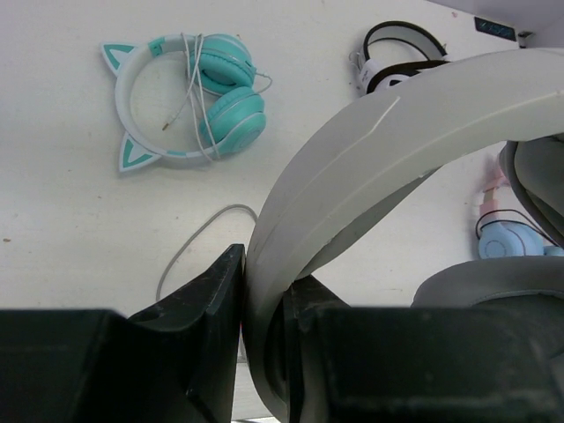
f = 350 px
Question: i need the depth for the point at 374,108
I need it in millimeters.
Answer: ~89 mm

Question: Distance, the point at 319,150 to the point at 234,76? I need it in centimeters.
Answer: ~37.4 cm

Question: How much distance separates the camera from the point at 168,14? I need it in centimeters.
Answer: ~49.3 cm

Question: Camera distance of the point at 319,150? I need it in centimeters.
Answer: ~9.7 cm

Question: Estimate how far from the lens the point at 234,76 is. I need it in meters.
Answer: ~0.432 m

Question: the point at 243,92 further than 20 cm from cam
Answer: yes

